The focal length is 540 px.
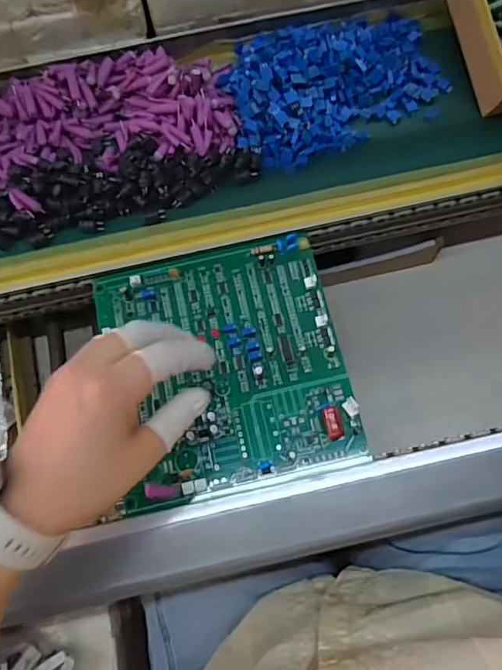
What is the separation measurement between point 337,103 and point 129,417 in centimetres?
33.5

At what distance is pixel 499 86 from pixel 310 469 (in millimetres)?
331

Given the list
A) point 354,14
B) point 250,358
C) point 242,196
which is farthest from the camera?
point 354,14

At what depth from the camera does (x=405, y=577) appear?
1.544 ft

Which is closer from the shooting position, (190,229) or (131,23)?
(190,229)

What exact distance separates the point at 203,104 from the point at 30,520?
13.61 inches

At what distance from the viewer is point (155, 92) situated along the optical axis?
1.477 feet

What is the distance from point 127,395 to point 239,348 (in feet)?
0.495

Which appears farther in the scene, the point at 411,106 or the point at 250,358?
the point at 411,106

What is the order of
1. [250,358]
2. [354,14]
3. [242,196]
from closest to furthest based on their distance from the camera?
[250,358] < [242,196] < [354,14]

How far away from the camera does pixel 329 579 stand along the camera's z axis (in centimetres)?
48.9

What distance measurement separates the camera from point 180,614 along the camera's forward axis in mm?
506

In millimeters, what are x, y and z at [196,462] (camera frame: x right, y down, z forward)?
(-39, 91, 385)

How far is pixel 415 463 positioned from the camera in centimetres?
37.2

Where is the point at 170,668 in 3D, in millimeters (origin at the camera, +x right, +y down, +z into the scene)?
(-73, 300, 490)

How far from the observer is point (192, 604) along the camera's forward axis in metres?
0.509

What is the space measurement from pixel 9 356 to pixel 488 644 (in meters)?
0.436

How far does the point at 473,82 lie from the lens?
1.485 feet

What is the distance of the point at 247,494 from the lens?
37.6 cm

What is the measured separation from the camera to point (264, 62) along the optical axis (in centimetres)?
45.3

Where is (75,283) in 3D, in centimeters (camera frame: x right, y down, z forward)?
(-14.3, -4.2, 43.7)

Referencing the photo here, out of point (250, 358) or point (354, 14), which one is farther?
point (354, 14)

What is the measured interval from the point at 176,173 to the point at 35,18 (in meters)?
0.201
